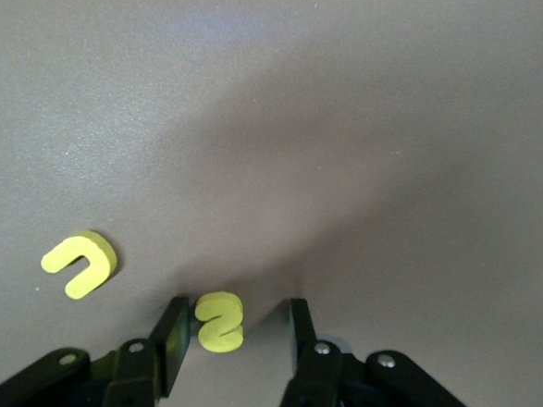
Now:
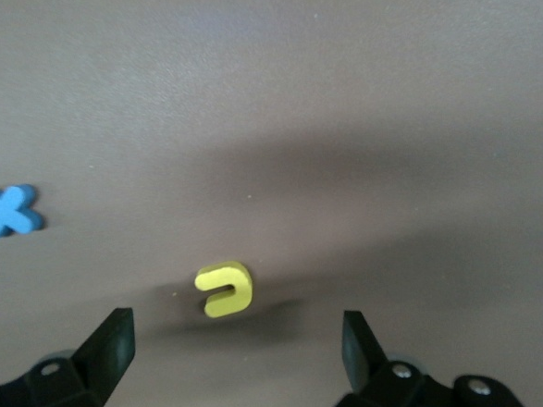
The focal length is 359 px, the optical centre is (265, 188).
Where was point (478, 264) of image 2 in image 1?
[351, 139]
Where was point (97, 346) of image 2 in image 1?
on the gripper
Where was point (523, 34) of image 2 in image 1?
out of view
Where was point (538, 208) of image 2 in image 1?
[392, 52]
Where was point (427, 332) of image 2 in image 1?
[328, 237]
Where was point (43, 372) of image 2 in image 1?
on the gripper
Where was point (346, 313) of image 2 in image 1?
on the gripper
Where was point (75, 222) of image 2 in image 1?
out of view
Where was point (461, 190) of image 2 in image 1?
[294, 62]
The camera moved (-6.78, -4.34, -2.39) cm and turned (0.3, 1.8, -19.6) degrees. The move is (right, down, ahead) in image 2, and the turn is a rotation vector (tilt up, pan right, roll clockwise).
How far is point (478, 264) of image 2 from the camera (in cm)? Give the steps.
In image 1: (351, 139)
Lens distortion: small
Without the rotation = (351, 139) rotated by (-0.3, -1.8, 19.6) degrees = (350, 171)
Disparity in x = 350 - 478 = -128 px
Pixels from centre = 350 - 265 = 85 px
Depth = (focal length · move right - pixels from centre · move ahead) / disparity = (359 · (-6.78) - 85 · (-2.39)) / (-128) = (-2434.02 - (-203.15)) / (-128) = -2230.87 / (-128) = 17.4 cm
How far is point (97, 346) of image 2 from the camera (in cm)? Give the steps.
In image 1: it moves with the camera, so can't triangulate
Estimated depth ≈ 11.9 cm
